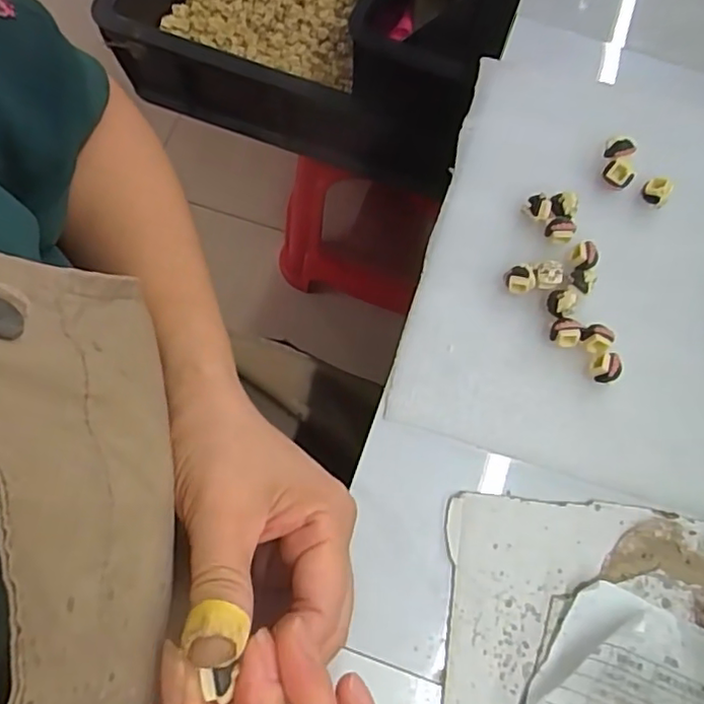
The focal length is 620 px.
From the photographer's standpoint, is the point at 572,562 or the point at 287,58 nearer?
the point at 572,562

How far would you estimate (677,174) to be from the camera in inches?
15.01

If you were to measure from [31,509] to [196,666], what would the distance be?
0.250 feet

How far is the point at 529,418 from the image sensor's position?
0.330 metres

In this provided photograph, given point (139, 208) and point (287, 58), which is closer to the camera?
point (139, 208)

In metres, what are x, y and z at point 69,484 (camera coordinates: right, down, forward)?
(-0.077, 0.036, 0.169)

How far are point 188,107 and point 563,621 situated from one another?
66.2 cm

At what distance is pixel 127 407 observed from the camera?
8.20 inches

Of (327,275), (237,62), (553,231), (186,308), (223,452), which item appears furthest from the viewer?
(327,275)

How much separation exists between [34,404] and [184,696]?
0.100 m

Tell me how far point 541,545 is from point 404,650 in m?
0.085

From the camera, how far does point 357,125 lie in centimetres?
64.3

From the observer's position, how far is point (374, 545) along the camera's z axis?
12.18 inches

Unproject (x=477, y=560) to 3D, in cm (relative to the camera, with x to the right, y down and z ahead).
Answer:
(6.2, 10.3, 30.6)

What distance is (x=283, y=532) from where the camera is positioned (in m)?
0.229

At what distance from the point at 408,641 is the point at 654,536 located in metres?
0.135

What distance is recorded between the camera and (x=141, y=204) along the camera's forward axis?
1.003ft

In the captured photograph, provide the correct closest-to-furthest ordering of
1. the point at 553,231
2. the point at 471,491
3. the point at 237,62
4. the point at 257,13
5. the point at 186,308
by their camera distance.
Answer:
the point at 186,308
the point at 471,491
the point at 553,231
the point at 237,62
the point at 257,13

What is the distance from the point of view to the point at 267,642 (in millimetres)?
198

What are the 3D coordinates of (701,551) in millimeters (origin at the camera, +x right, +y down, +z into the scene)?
(175, 100, 311)

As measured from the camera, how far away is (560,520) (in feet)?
1.036

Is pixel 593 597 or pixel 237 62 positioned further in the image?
pixel 237 62

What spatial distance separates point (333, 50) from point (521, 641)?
69.7 centimetres
